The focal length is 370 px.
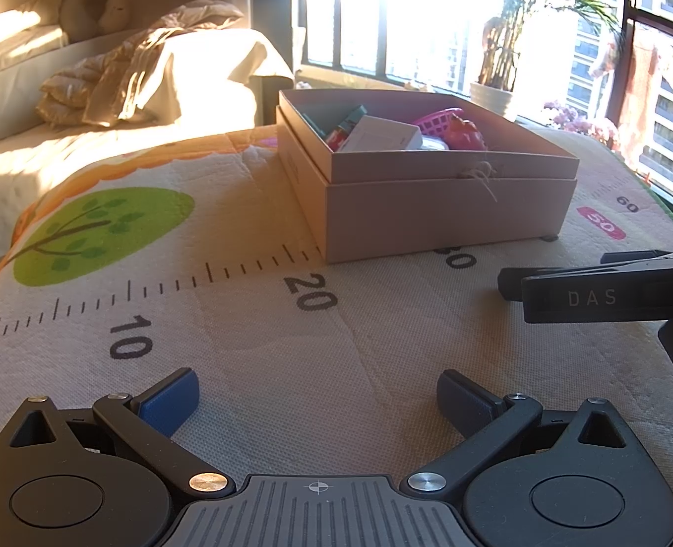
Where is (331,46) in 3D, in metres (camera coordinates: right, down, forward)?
(-0.027, -2.355, 3.346)

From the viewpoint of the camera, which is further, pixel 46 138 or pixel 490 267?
pixel 46 138

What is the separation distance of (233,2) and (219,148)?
0.94 metres

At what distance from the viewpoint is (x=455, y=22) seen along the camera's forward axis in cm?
226.1

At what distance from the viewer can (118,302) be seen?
0.19 metres

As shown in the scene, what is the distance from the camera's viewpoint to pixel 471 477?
0.206 ft

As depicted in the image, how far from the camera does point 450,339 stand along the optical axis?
181 mm

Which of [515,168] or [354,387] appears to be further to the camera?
[515,168]

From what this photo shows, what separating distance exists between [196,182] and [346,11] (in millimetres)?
3645

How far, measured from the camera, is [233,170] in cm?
33.2

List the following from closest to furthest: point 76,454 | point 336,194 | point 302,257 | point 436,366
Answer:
point 76,454
point 436,366
point 336,194
point 302,257

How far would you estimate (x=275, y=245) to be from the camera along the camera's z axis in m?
0.24

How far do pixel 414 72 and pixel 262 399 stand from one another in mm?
3237

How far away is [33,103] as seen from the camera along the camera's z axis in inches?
34.88

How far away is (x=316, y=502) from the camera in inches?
2.15

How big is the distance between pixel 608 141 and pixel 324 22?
3.09 metres

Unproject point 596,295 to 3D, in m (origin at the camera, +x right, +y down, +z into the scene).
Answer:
(0.109, 0.008, 0.128)

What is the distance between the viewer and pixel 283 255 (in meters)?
0.23

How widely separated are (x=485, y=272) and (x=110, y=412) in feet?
0.71

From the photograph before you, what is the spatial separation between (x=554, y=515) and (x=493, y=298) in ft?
0.57

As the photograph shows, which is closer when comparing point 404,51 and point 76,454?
point 76,454

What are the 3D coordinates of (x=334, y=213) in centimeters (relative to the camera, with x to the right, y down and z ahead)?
(-0.1, -3.3, 20.3)

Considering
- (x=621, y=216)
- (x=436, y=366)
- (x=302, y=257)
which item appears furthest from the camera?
(x=621, y=216)
